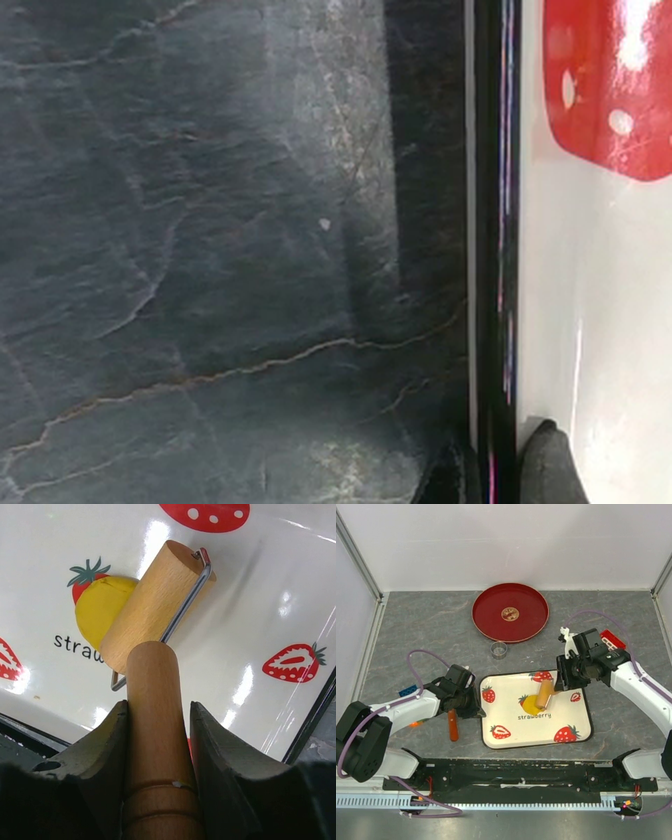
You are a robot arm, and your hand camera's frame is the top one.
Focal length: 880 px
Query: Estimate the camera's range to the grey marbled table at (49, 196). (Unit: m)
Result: Approximately 0.110 meters.
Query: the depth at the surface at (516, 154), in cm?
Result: Approximately 11.7 centimeters.
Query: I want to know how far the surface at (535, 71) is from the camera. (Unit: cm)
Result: Approximately 11.7 centimeters.
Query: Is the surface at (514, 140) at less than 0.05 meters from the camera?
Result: No.
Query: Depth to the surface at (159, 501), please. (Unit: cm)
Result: Approximately 13.4 centimeters.
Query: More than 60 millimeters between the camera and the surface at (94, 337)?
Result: Yes.
